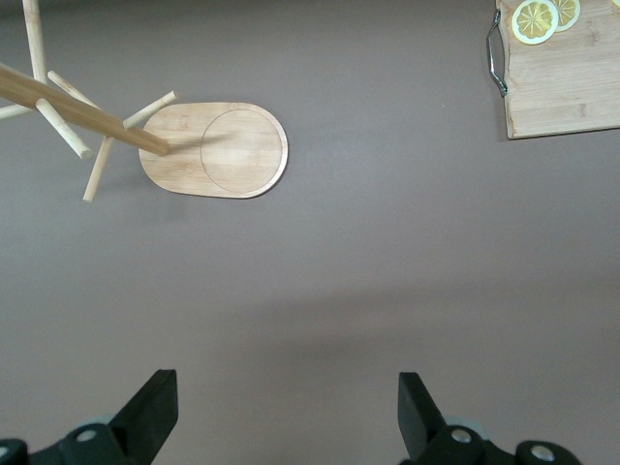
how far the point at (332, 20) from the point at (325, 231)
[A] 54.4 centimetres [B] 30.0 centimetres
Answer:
[B]
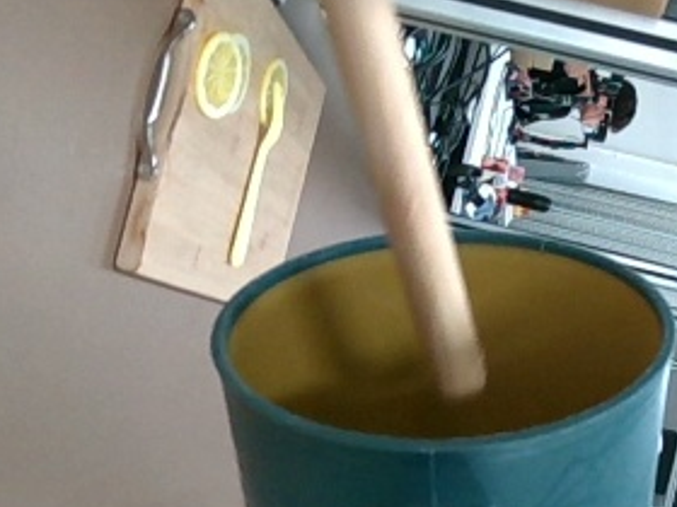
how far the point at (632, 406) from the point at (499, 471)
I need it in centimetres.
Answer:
2.4 centimetres
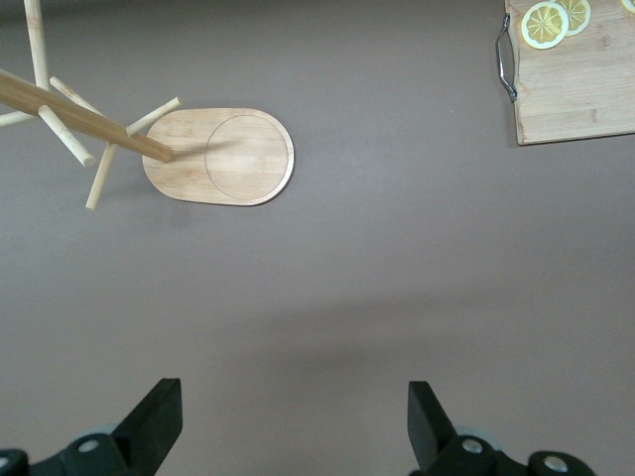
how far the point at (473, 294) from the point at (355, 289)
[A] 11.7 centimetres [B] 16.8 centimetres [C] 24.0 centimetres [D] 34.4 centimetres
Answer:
[B]
